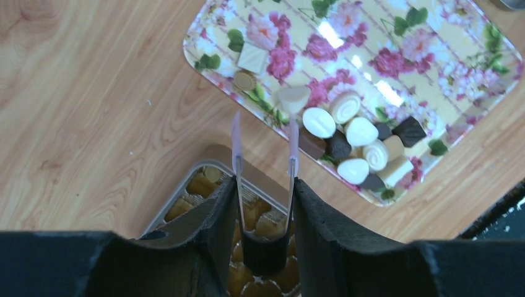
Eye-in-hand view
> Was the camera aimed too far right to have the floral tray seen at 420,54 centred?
no
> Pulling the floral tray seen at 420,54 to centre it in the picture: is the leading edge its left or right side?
left
